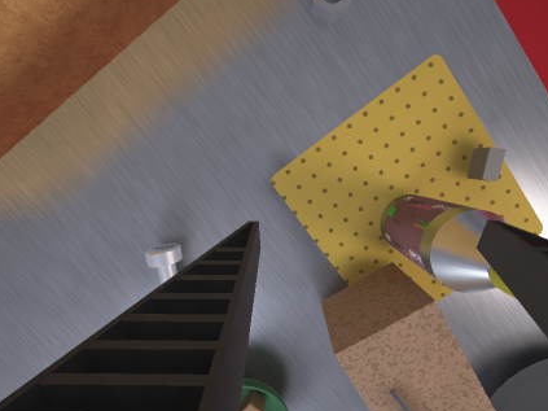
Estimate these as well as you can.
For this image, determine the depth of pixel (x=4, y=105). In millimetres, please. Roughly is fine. 485 millimetres.
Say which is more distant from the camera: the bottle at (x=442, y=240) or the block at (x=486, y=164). The block.
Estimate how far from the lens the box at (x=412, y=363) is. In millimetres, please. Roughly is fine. 246 millimetres.
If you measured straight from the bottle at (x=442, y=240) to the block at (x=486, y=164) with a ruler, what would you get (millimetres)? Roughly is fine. 148 millimetres.
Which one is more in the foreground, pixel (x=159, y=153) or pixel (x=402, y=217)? Pixel (x=402, y=217).
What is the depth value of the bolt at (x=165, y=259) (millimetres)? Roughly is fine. 307 millimetres.
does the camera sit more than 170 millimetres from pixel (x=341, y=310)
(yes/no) Yes.
